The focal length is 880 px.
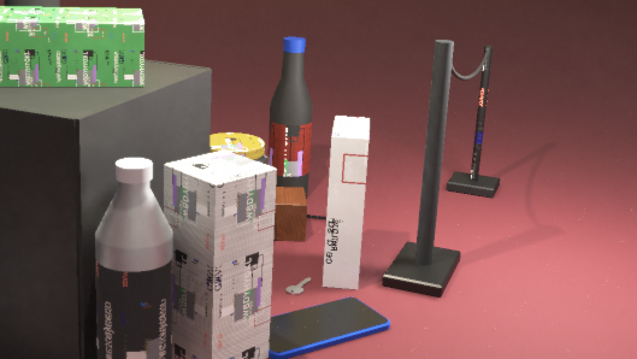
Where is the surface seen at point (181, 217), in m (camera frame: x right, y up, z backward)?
(-0.122, -0.034, -0.780)

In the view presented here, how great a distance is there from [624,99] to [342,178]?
126.7 centimetres

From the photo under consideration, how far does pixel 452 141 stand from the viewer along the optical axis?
5.290 ft

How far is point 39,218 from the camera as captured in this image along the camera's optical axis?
0.744 m

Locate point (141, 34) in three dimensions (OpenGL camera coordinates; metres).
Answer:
(-0.164, 0.135, -0.808)

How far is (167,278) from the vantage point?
2.459 feet

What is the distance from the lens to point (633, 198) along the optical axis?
136.6 centimetres

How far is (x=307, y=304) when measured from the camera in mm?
963

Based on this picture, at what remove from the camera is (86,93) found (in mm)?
790

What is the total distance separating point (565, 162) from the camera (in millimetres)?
1529

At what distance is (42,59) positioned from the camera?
79.5cm

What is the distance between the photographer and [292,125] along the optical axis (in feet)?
4.003

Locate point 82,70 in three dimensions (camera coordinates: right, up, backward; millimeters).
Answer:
(-219, 101, -806)
